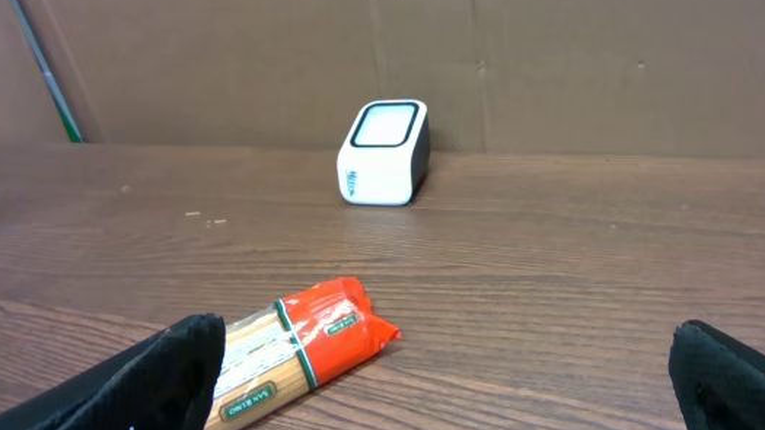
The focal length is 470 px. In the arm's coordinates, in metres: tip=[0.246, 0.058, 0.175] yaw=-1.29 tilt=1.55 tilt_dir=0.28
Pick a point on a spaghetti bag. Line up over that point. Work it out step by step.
Spaghetti bag: pixel (316, 333)
Going straight down, the gripper lands: below the image
Gap right in the image ~ -0.105 m
Gap up in the image ~ 0.170 m
Image right, in the arm's axes = (cos(yaw), sin(yaw)) = (cos(-1.29), sin(-1.29)) = (0.277, -0.961)
Image up, in the arm's axes = (-sin(yaw), cos(yaw)) = (0.961, 0.277)
Move = gap right * image right + gap up * image up = -0.105 * (0.277, -0.961) + 0.170 * (0.961, 0.277) = (0.134, 0.148) m
Target = tip + move = (0.246, 0.058) + (0.134, 0.148) = (0.380, 0.206) m
Length of the move = sqrt(0.134**2 + 0.148**2) = 0.200 m
Already lined up (within 0.02 m)? 0.200 >= 0.02, so no
